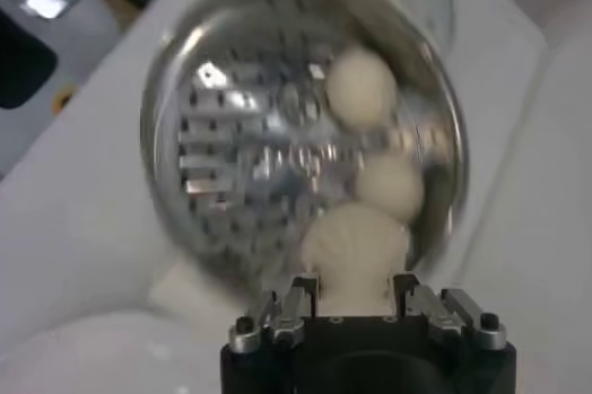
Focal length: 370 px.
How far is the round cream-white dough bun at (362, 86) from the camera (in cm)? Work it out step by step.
Real span ≈ 7.8 cm
Edges: (344, 124), (378, 55)
Apparent span = √((378 - 344)² + (124 - 55)²) = 77 px
Distance from the camera = focal length · real span / apparent span = 370 · 7.8 / 77 = 37.5 cm
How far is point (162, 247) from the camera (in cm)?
44.9
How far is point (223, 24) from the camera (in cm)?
34.9
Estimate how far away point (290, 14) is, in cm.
38.1
